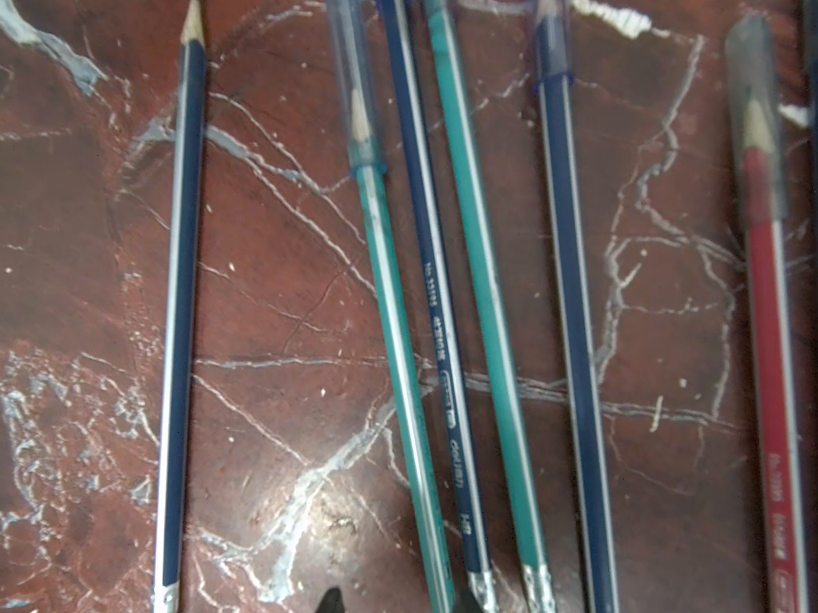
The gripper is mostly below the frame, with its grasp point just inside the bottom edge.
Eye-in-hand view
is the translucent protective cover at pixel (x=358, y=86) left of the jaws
Yep.
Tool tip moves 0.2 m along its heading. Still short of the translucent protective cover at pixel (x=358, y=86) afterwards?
Nope.
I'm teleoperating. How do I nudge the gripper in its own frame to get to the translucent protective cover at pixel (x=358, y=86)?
Left 12 mm, up 100 mm, forward 75 mm.
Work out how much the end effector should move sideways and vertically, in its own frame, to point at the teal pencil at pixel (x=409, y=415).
Right 3 mm, up 24 mm.
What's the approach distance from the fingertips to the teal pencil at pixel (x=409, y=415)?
39 mm.
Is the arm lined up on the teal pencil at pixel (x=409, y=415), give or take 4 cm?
Yep.
